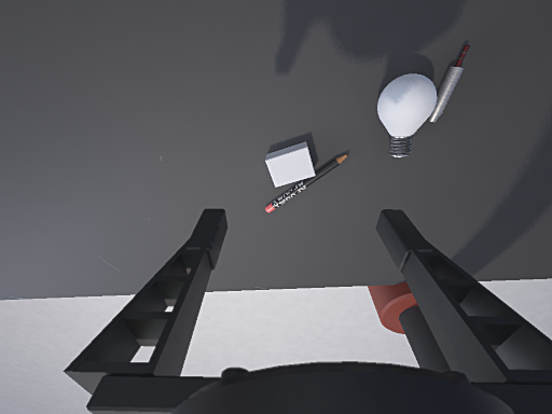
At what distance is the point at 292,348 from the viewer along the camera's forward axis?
1.57m

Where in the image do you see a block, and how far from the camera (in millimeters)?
(290,164), 203 millimeters

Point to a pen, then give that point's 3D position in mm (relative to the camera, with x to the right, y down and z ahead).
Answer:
(305,183), at (29, -23, 224)

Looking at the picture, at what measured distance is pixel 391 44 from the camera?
17.1 centimetres

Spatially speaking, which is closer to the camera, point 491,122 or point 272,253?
point 491,122

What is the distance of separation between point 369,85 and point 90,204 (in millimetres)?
307

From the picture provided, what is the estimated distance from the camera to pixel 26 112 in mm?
207

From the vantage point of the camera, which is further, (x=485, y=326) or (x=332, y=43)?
(x=332, y=43)

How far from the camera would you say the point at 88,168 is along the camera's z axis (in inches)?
9.18

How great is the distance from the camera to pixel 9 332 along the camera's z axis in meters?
1.61

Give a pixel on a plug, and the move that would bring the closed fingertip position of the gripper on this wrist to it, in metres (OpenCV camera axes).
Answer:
[447, 86], offset (0.120, -0.098, 0.068)

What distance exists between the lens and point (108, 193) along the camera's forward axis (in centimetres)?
24.7

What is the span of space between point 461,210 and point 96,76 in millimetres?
366

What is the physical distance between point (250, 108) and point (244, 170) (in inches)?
2.30

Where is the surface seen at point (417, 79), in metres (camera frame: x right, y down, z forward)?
(0.097, -0.087, 0.156)

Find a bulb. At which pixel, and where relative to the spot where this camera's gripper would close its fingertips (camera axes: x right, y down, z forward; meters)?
[405, 110], offset (0.078, -0.073, 0.052)

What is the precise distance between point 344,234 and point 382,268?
7.6cm

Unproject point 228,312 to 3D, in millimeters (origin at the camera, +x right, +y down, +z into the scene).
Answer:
(-291, 637, 1387)

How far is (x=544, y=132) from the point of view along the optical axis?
0.20 meters

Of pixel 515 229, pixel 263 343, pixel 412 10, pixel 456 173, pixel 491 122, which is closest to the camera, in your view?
pixel 412 10

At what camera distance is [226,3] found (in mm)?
163
